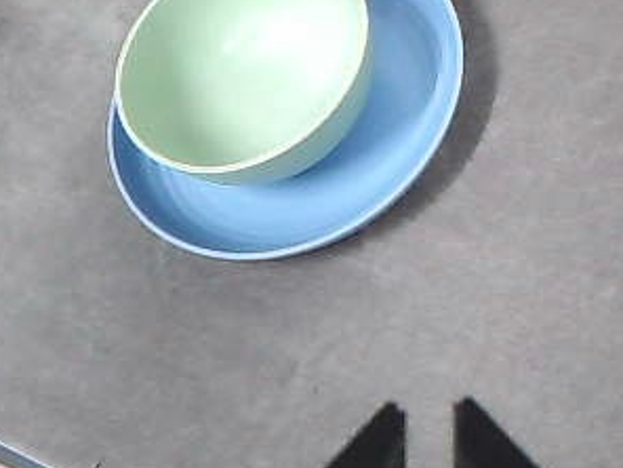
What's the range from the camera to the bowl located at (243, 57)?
0.527 m.
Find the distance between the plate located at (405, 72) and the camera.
0.491 m.
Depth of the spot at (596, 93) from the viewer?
0.457 m.
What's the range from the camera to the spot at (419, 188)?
0.473 m.
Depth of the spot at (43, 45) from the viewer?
0.613 m.
